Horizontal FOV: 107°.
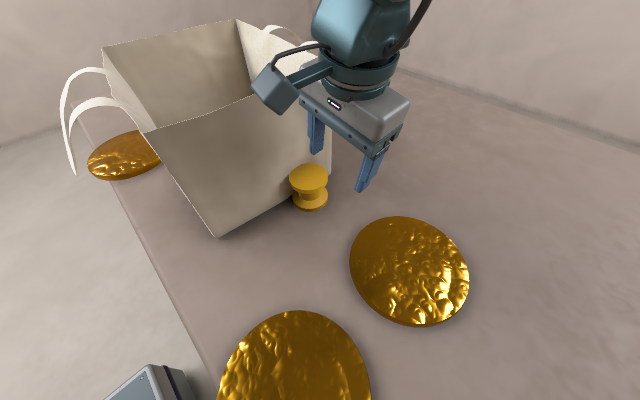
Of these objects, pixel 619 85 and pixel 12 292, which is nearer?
pixel 12 292

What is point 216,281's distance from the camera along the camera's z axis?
37.5 centimetres

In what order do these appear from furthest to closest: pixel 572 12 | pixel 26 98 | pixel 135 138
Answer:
pixel 26 98
pixel 572 12
pixel 135 138

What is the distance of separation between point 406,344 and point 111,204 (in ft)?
6.161

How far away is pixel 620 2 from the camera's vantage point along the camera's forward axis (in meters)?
1.461

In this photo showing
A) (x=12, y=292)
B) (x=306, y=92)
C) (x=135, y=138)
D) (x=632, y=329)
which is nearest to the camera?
(x=306, y=92)

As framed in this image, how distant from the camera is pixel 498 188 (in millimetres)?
481

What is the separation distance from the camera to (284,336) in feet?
1.019

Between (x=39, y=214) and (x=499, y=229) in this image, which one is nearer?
(x=499, y=229)

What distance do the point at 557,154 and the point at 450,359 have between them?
1.762 feet

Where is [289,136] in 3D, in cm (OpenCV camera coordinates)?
(-5.0, -10.3, 38.9)

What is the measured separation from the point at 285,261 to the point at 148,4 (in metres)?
2.846

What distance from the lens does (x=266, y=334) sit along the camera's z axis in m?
0.313

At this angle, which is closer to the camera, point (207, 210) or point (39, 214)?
point (207, 210)

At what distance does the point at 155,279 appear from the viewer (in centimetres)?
119.1

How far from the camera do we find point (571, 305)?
0.338 metres

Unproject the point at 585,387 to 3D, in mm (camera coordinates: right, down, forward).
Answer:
(311, 220, 280)

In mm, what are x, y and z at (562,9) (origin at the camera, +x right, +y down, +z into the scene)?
(1660, -1304, 1637)

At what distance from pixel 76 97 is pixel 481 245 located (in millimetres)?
3079

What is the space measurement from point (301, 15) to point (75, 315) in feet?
11.909

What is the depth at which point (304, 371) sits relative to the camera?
0.286 m

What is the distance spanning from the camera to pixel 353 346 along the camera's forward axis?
0.991 feet

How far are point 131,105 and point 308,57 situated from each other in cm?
28.3
